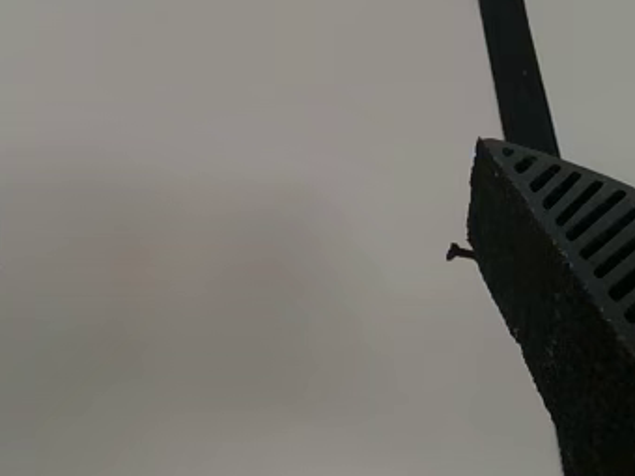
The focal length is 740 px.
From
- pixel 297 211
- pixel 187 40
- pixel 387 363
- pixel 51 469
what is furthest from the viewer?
pixel 187 40

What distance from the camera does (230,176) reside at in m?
0.33

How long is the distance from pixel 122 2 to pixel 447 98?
7.26 inches

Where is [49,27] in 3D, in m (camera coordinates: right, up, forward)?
(-0.144, 0.113, 0.379)

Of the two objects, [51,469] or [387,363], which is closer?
[51,469]

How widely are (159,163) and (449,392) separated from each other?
0.526ft

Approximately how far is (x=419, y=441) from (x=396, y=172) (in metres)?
0.12

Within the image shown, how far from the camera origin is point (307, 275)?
305 millimetres

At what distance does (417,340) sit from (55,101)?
207 mm

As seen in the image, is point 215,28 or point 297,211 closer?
point 297,211

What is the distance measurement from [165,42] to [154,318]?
0.522 feet

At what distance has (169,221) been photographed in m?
0.32

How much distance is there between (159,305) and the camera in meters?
0.29

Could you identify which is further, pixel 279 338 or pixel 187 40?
pixel 187 40

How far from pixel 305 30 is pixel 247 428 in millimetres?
211

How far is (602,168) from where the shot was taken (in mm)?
343

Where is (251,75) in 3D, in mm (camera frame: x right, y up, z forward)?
(-34, 82, 364)

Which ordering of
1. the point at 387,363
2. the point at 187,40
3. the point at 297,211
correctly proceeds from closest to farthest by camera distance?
the point at 387,363 → the point at 297,211 → the point at 187,40

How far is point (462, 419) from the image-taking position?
277 mm

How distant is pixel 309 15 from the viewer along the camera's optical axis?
389mm

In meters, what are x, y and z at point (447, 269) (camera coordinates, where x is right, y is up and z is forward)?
(0.053, -0.013, 0.310)

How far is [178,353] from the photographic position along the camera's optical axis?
0.935 ft

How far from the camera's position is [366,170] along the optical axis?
33.5 cm
